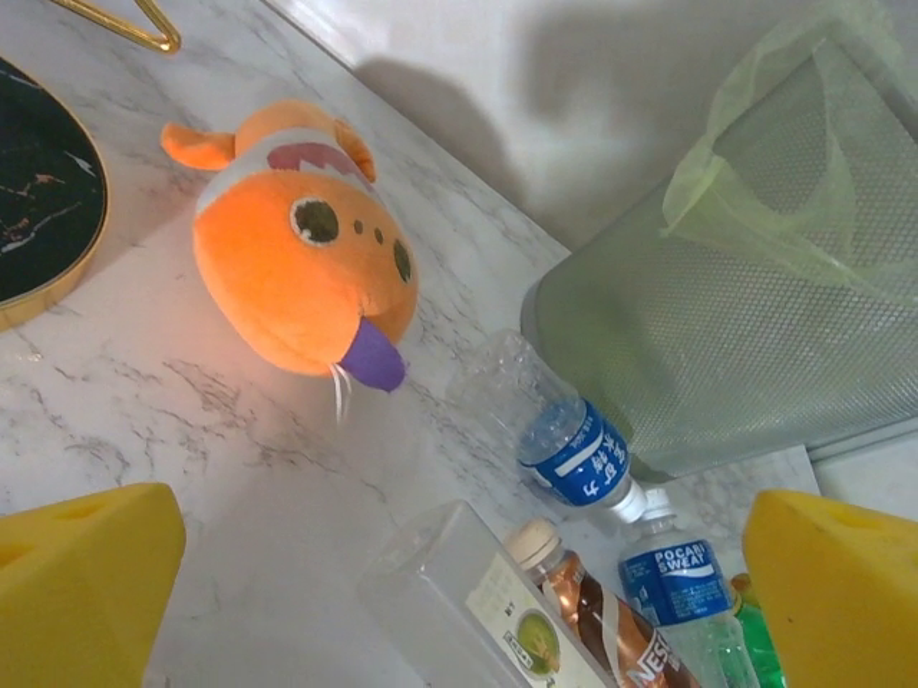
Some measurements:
To avoid a collision with the orange plush toy, should the gripper sidestep left or right?
A: right
B: left
Answer:
A
Is the orange plush toy positioned on the right or on the left of the brown bottle @ [628, 648], as seen in the image?
A: right
B: left
Answer:
B
Gripper stays still; the Pocari Sweat bottle @ [534, 416] moves. Left or right in the image to align?
A: left
B: right
Answer:
A
in the picture, is the brown bottle @ [628, 648] down or up relative to the orange plush toy?
A: down
B: up
Answer:
A
In camera depth, does carrying the Pocari Sweat bottle @ [534, 416] to the orange plush toy take it farther from the lens or closer to the lens?
A: closer
B: farther
Answer:
A
Assess: does a 70 millimeters forward motion of the gripper take the fingertips past the brown bottle @ [628, 648]?
A: Yes
B: No
Answer:
B
